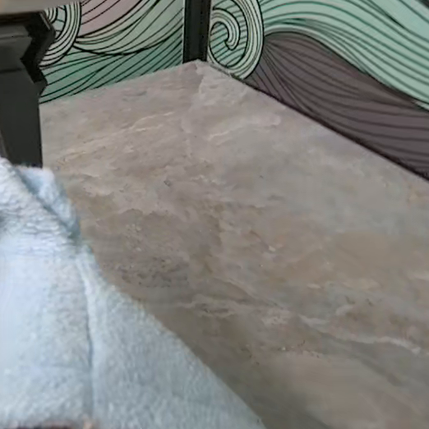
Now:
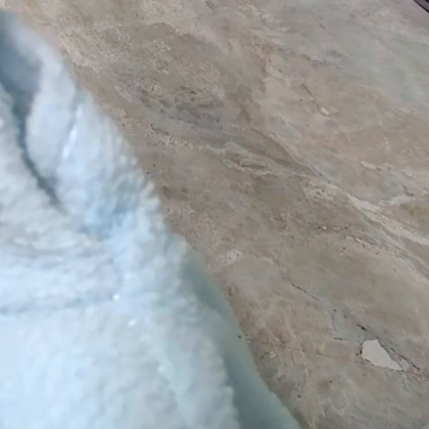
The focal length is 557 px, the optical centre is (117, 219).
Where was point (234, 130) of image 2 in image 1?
[200, 284]
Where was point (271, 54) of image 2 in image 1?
[222, 211]
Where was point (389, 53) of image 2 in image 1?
[320, 184]
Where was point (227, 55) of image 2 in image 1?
[186, 222]
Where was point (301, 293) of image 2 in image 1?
[270, 409]
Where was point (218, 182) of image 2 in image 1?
[191, 331]
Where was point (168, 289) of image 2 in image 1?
moved
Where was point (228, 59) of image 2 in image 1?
[187, 225]
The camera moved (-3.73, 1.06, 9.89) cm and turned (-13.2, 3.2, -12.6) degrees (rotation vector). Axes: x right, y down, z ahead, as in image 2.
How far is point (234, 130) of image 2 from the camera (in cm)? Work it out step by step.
Same point in image 1: (200, 284)
Lens distortion: small, but non-square pixels can throw off triangulation
Depth by eye ≈ 38.5 cm
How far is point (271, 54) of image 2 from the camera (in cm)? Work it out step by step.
Same point in image 1: (222, 211)
Lens distortion: small, but non-square pixels can throw off triangulation
Depth by eye ≈ 45.2 cm
